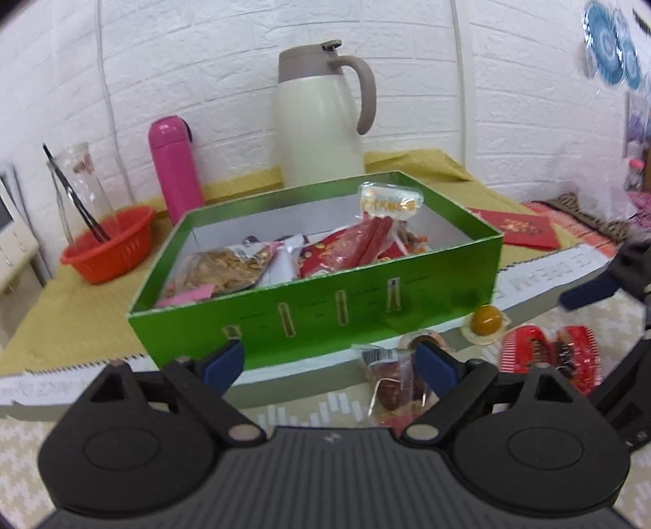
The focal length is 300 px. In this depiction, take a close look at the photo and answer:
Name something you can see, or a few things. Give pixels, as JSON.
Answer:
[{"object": "clear wrapped snack", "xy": [391, 387]}]

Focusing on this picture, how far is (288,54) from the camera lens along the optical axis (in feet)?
1.125

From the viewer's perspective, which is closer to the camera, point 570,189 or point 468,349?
point 468,349

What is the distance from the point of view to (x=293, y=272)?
0.796ft

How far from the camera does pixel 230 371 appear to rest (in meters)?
0.123

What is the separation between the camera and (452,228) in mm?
278

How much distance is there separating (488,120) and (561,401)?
667mm

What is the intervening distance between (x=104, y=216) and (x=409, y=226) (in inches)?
18.01

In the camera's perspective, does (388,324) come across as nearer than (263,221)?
Yes

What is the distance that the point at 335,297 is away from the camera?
19.5 cm

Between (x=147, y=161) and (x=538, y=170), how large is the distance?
902 millimetres

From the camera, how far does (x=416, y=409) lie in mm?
159

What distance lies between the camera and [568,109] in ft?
1.846

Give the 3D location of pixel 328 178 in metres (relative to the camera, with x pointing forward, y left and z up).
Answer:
(0.420, 0.010, 0.130)

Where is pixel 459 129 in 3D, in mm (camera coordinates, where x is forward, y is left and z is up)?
(550, -260, 294)

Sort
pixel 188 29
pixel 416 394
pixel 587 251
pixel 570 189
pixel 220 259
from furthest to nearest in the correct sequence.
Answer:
pixel 570 189 > pixel 188 29 > pixel 587 251 > pixel 220 259 > pixel 416 394

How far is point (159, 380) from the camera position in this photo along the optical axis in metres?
0.084

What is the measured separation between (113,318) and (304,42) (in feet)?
1.661
